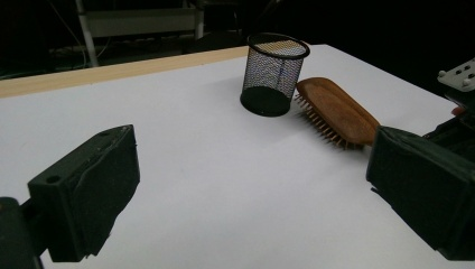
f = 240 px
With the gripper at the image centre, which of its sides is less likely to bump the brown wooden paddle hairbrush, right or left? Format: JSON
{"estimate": "left"}
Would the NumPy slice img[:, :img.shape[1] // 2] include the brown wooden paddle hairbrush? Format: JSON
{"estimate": "no"}
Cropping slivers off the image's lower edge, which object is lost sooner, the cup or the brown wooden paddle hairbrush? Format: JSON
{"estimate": "the brown wooden paddle hairbrush"}
